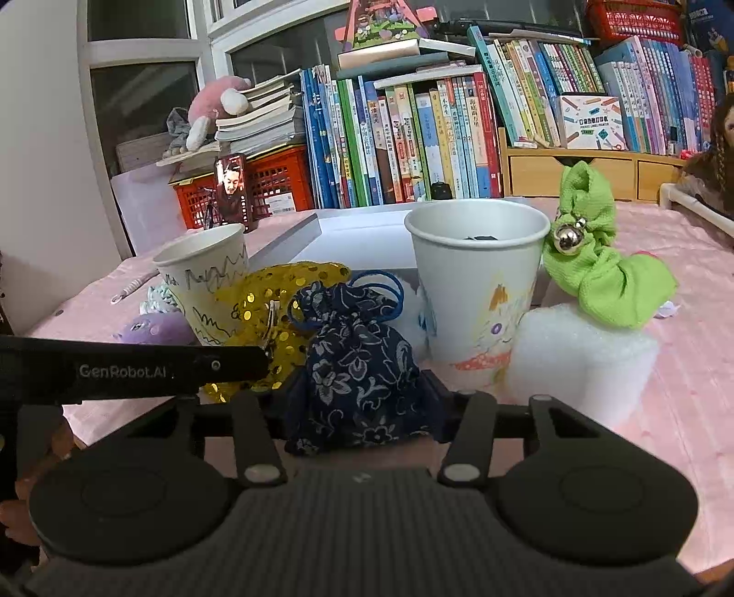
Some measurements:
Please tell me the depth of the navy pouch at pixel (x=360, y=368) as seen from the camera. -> 13.2 cm.
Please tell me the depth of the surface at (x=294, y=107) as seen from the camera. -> 55.5 cm.
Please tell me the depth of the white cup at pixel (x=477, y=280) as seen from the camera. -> 14.3 cm.
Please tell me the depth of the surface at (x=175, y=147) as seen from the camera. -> 67.5 cm.
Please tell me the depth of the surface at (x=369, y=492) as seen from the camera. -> 5.2 cm.
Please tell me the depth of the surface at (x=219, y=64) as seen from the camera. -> 77.5 cm.
